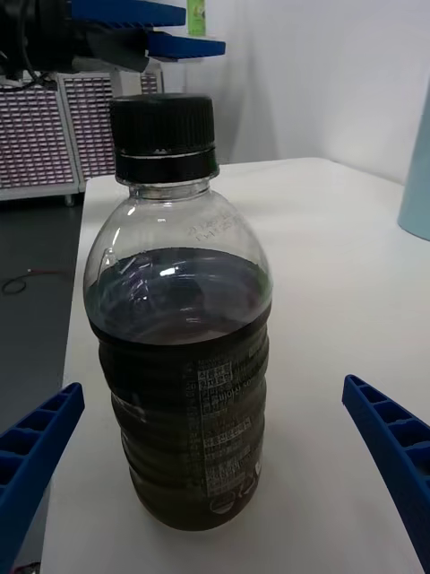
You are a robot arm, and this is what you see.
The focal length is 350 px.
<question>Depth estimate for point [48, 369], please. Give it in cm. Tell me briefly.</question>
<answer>From the viewpoint of this photo, point [48, 369] is 137.0 centimeters away.</answer>
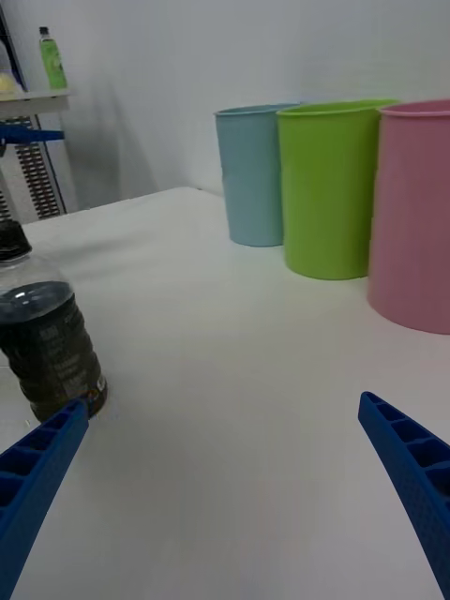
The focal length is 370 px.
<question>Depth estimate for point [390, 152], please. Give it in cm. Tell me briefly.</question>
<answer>From the viewpoint of this photo, point [390, 152] is 36.2 centimeters away.</answer>
